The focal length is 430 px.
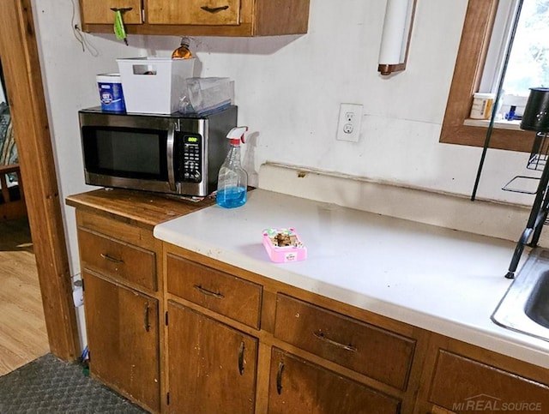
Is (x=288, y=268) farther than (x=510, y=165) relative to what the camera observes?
No

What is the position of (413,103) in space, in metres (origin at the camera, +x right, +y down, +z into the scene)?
(0.47, -0.35, 1.42)

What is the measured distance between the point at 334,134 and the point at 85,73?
1.02 m

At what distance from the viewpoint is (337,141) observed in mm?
1588

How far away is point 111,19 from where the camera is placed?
1.53 metres

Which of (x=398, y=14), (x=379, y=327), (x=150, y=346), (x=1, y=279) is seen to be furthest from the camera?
(x=1, y=279)

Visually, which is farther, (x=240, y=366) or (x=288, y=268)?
(x=240, y=366)

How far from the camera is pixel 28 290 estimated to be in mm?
2502

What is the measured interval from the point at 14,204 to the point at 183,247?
8.43ft

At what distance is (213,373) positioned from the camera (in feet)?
4.47

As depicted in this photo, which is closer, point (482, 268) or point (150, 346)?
point (482, 268)

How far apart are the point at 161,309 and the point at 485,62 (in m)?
1.32

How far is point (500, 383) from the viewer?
90 centimetres

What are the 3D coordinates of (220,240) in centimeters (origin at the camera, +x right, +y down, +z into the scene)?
(-16, 10, 124)

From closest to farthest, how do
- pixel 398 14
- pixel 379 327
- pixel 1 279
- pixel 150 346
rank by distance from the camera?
1. pixel 379 327
2. pixel 398 14
3. pixel 150 346
4. pixel 1 279

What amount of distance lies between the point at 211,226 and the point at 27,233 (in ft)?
8.35

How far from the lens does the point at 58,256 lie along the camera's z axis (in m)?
1.78

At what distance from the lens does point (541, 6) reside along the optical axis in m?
1.27

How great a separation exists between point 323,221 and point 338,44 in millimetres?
629

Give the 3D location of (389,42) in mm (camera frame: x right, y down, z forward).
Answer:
(351, -504, 1304)

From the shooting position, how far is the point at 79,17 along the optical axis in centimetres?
162

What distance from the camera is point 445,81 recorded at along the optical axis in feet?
4.45

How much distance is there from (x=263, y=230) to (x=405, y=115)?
624mm
